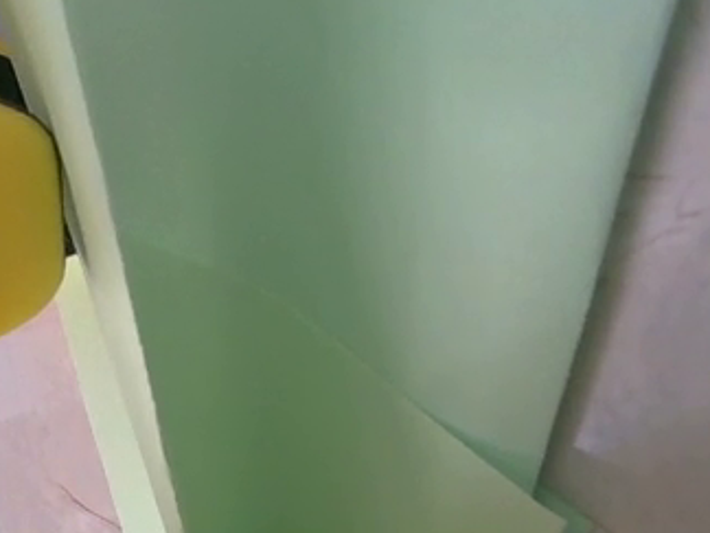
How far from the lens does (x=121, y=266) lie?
95 mm

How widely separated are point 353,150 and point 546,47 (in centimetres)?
1.9

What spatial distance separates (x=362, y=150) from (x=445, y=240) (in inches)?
0.45

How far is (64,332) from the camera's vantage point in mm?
119

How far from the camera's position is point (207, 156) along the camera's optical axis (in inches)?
3.53

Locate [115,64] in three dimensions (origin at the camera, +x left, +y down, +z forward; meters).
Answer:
(0.027, -0.023, 0.097)

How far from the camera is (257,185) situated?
0.280 feet

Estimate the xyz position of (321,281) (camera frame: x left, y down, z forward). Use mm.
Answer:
(3, 1, 81)

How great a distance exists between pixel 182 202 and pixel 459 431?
39mm

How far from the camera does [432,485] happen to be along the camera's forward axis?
7.4 cm

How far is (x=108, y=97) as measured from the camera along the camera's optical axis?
0.097 metres

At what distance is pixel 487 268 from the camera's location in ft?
0.222

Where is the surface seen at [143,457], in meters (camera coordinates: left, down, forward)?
(0.027, 0.024, 0.107)

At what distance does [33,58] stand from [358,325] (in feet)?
0.201

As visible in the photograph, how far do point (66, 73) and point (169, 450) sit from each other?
0.154 feet

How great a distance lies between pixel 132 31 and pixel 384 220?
4.1cm

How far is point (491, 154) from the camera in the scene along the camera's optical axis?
0.217 feet

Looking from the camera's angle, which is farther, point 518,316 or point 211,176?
point 211,176

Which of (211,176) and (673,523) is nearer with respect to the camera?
(673,523)

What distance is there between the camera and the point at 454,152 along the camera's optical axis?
68 mm
